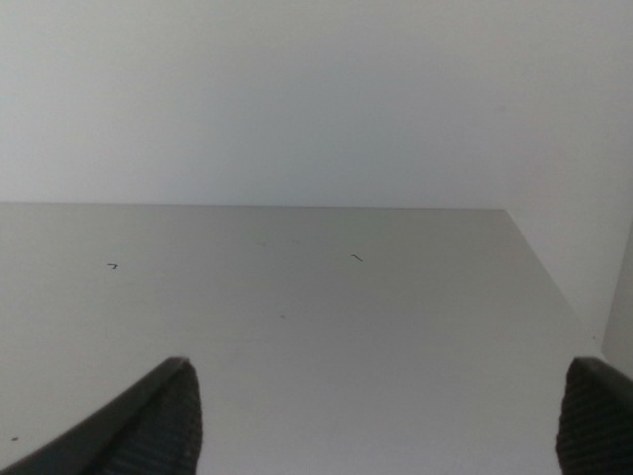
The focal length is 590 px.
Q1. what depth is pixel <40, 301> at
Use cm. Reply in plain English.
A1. Pixel <40, 301> has a depth from the camera of 48.4cm.

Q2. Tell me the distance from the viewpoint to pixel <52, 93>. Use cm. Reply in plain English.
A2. The camera sees pixel <52, 93> at a depth of 60.8cm.

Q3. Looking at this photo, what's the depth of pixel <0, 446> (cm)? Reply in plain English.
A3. Relative to the camera, pixel <0, 446> sits at a depth of 34.4cm.

